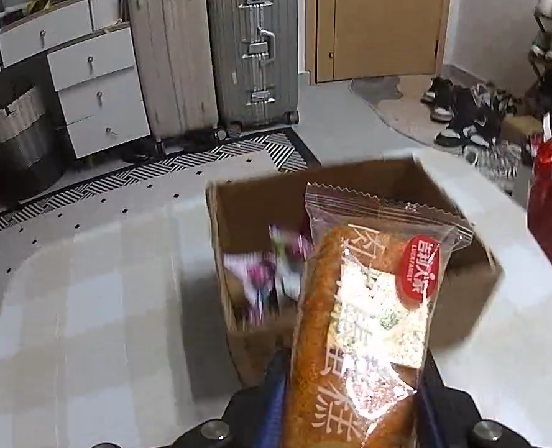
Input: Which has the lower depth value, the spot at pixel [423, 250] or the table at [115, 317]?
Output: Going with the spot at pixel [423, 250].
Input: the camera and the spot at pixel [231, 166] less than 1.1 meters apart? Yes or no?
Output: no
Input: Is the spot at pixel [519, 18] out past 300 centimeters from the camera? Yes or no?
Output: no
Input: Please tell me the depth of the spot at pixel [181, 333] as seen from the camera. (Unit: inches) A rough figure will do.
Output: Roughly 16 inches.
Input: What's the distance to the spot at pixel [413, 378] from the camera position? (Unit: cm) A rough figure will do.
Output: About 10 centimeters.
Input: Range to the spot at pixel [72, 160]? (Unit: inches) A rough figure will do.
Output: The camera is 78 inches from the spot at pixel [72, 160].
